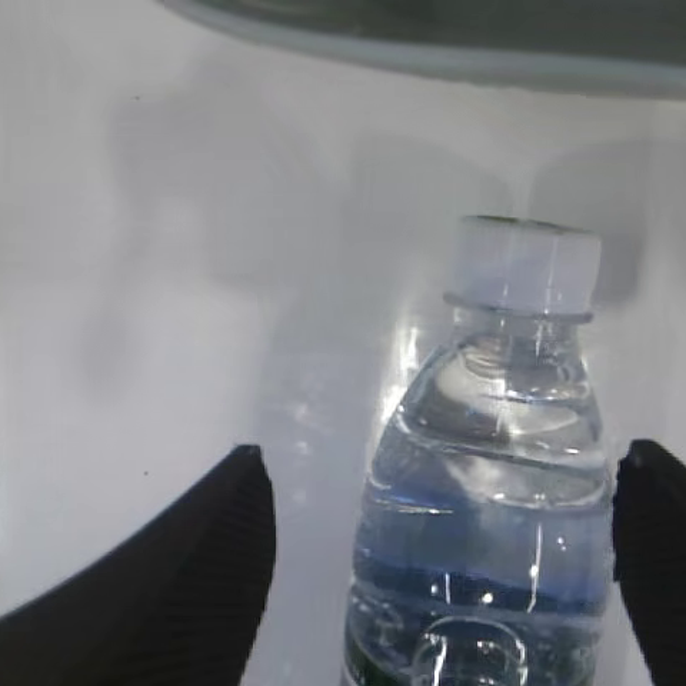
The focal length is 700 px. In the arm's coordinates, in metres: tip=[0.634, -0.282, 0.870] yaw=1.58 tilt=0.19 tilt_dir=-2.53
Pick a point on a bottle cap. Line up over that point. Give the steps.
Bottle cap: pixel (528, 265)
Where the gripper would land: (461, 340)
Gap right in the image ≈ 0.015 m
Gap up in the image ≈ 0.029 m
Image right, in the arm's axes = (cos(yaw), sin(yaw)) = (cos(1.58), sin(1.58)) = (-0.009, 1.000)
Image up, in the arm's axes = (-sin(yaw), cos(yaw)) = (-1.000, -0.009)
Move = gap right · image right + gap up · image up = 0.015 · (-0.009, 1.000) + 0.029 · (-1.000, -0.009) = (-0.029, 0.015) m
Target = tip + move = (0.634, -0.282) + (-0.029, 0.015) = (0.605, -0.267) m
Length of the move = √((-0.029)² + 0.015²) = 0.033 m
Lined up to begin with (within 0.02 m)? 0.033 ≥ 0.02, so no
